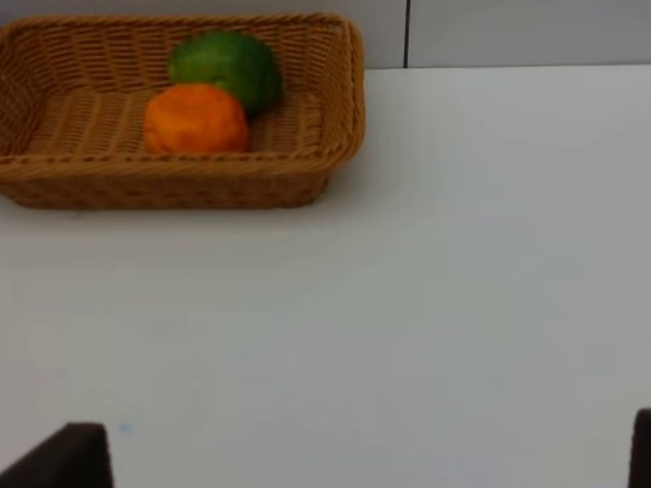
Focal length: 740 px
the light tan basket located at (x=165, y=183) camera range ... 52.8 centimetres.
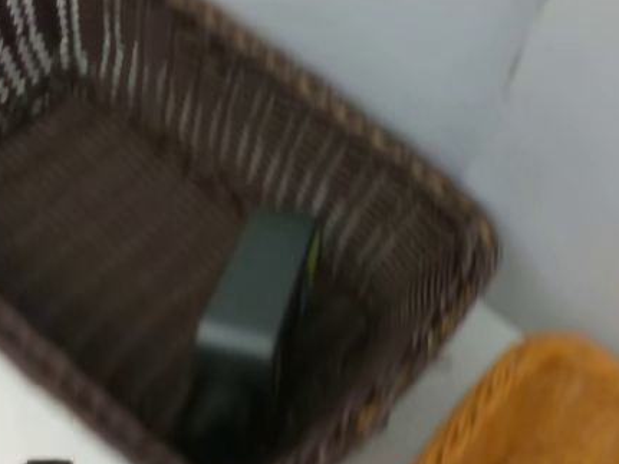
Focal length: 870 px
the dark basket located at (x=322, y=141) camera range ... 45.5 centimetres.
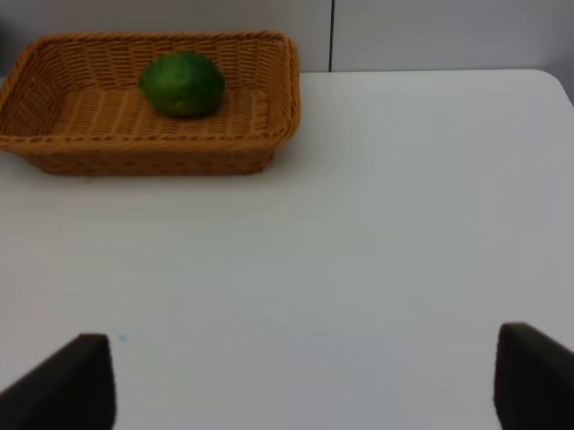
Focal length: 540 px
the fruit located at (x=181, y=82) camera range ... 57.8 centimetres.
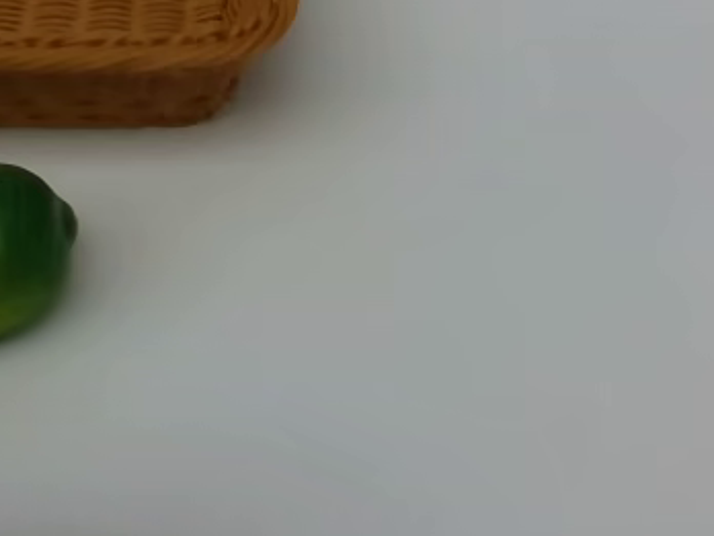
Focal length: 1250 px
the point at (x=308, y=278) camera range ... 49.7 centimetres.
